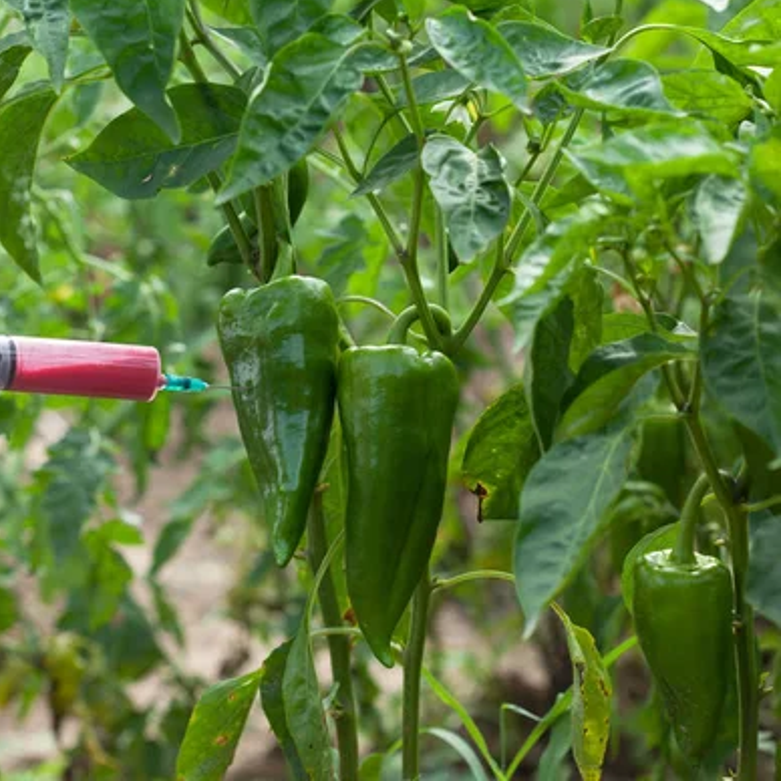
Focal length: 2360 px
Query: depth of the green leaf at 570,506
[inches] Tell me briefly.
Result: Relative to the camera, the green leaf at 570,506 sits at a depth of 29.3 inches.
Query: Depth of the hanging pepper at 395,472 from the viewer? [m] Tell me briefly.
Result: The hanging pepper at 395,472 is at a depth of 0.812 metres.
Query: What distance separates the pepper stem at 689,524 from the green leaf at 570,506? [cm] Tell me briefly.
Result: Straight-line distance, the pepper stem at 689,524 to the green leaf at 570,506: 8.6 centimetres.
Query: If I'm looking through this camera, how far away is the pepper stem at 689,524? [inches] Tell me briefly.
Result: The depth of the pepper stem at 689,524 is 32.0 inches.
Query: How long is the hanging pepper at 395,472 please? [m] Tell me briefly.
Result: The length of the hanging pepper at 395,472 is about 0.120 metres.
